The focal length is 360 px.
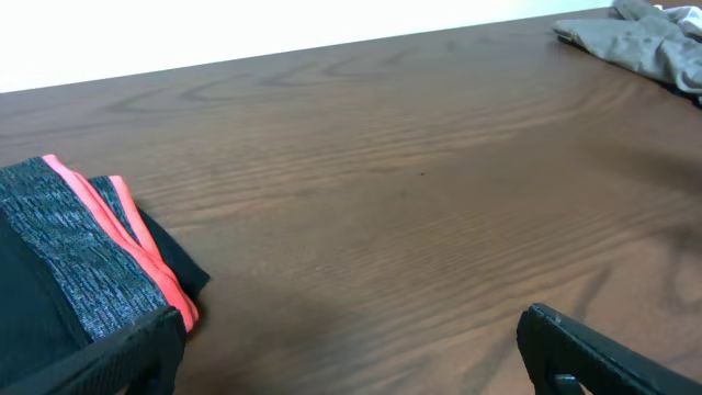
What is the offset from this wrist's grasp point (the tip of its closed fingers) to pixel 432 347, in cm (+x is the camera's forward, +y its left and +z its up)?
(14.0, -5.3, -6.5)

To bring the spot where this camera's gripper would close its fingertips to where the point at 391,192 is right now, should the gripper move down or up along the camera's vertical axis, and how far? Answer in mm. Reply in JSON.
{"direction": "up", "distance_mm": 39}

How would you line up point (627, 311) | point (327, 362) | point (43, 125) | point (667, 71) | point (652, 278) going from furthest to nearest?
point (667, 71)
point (43, 125)
point (652, 278)
point (627, 311)
point (327, 362)

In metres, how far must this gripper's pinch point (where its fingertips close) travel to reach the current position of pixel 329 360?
0.150

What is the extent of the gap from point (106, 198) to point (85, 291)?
0.089m

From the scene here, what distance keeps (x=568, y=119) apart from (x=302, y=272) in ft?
1.337

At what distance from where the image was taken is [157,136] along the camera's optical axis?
0.402 m

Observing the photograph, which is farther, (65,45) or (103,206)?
(65,45)

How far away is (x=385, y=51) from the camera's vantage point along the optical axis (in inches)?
24.22

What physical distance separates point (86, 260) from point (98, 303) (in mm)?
30

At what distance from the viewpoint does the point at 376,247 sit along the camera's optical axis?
296mm

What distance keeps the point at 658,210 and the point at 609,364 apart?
373mm

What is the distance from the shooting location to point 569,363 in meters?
0.075

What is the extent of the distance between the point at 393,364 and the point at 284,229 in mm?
141

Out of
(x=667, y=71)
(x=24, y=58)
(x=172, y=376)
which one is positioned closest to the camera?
(x=172, y=376)

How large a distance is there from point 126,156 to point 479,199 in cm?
36.6

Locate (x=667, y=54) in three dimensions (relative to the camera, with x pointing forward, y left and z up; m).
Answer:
(0.541, -0.481, 0.220)

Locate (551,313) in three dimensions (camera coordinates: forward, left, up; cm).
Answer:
(8.4, -4.7, -2.7)

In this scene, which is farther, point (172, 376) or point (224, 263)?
point (224, 263)

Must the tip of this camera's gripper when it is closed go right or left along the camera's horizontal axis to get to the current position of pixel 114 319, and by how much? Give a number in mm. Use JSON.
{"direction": "left", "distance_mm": 120}

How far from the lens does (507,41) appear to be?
0.679 meters

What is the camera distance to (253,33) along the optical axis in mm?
566

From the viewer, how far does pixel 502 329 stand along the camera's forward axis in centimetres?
24.6

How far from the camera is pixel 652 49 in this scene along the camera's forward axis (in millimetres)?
562

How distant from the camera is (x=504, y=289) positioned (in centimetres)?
27.0

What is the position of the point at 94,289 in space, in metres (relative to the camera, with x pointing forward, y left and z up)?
(0.183, 0.135, -0.047)

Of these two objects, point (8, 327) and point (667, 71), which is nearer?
point (8, 327)
